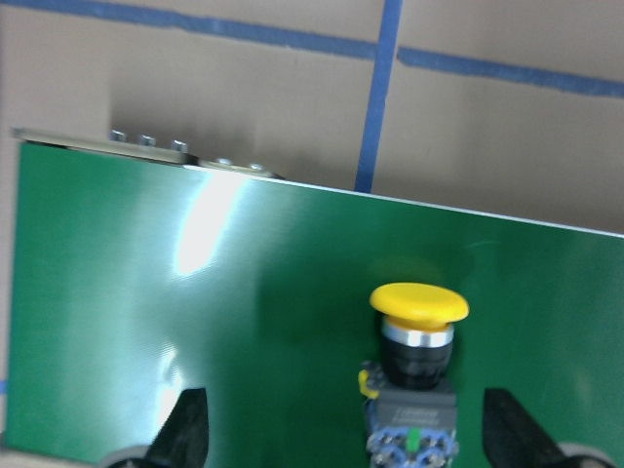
Operator: my fingertips and the yellow button, less than 1.1 in apart?
Robot: Nope
